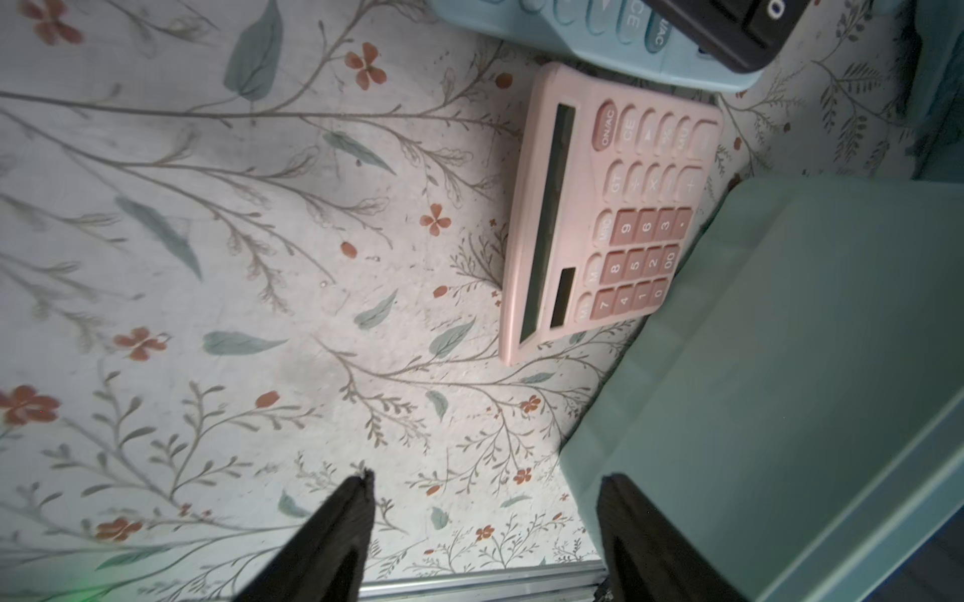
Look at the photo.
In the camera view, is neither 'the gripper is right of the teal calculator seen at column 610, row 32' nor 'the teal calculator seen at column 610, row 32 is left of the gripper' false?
no
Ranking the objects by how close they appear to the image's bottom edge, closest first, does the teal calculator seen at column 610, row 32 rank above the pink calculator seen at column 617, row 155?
no
